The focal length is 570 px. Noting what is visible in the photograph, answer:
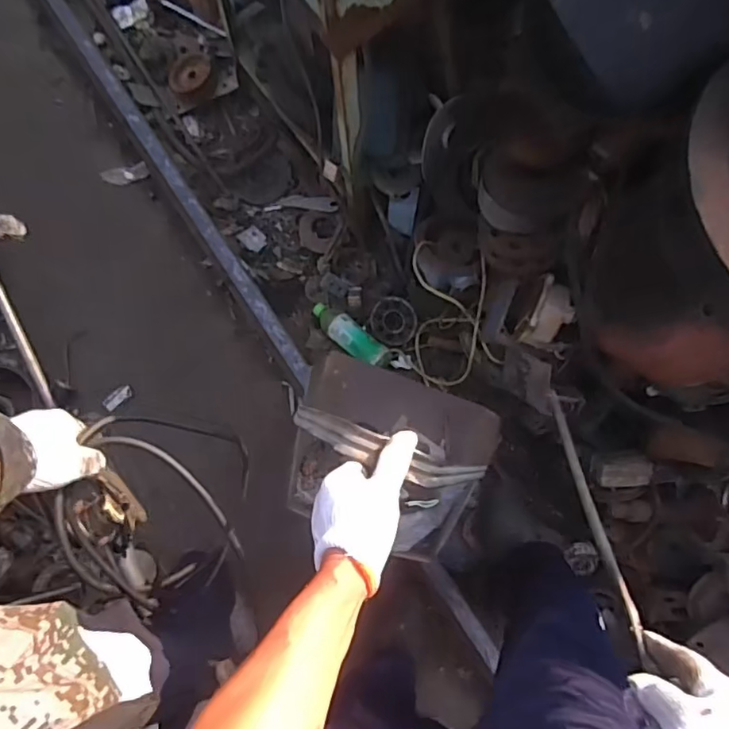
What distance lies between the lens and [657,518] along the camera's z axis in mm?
1106

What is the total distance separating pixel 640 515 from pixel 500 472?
0.28 meters

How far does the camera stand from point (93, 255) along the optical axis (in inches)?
59.15

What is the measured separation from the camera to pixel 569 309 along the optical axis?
103.7 centimetres

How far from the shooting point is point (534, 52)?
2.727 ft

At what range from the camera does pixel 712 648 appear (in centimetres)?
101.4

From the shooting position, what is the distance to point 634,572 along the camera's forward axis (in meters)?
1.13

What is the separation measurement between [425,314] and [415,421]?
312 millimetres

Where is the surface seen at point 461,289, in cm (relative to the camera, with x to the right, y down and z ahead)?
(19.3, -14.2, 118.0)

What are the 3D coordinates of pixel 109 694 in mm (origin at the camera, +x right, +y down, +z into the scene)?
(-210, 274, 441)

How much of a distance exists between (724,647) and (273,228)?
1267 mm

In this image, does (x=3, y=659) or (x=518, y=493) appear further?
(x=518, y=493)

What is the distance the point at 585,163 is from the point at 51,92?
128.0 centimetres

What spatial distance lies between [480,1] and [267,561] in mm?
1138

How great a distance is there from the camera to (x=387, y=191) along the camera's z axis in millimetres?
1213

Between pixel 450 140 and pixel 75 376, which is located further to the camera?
pixel 75 376

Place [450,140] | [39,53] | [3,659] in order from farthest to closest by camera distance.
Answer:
[39,53] → [450,140] → [3,659]

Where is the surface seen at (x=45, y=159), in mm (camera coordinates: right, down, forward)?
(-789, -496, 1463)

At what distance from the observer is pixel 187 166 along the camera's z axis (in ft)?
4.72

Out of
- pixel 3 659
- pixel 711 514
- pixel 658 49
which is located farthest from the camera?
pixel 711 514

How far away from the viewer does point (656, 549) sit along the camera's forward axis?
1.11 metres

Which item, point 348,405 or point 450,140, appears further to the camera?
point 450,140

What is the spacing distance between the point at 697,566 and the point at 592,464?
269 mm
